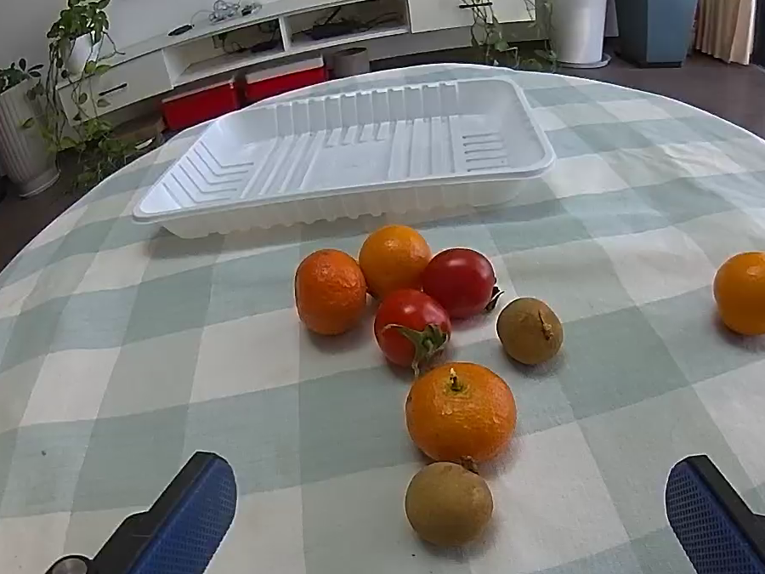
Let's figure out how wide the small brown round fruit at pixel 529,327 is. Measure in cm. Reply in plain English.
The small brown round fruit at pixel 529,327 is approximately 2.8 centimeters in width.
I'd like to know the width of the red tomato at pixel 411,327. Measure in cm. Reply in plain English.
To grasp the red tomato at pixel 411,327, the gripper must open about 3.1 centimeters.
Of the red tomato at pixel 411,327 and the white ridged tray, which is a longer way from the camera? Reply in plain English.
From the camera's viewpoint, the farther of the red tomato at pixel 411,327 and the white ridged tray is the white ridged tray.
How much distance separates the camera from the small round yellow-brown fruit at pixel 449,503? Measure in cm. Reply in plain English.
The small round yellow-brown fruit at pixel 449,503 sits 14.8 centimeters from the camera.
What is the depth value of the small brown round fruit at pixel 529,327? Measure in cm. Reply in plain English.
The small brown round fruit at pixel 529,327 has a depth from the camera of 20.6 centimeters.
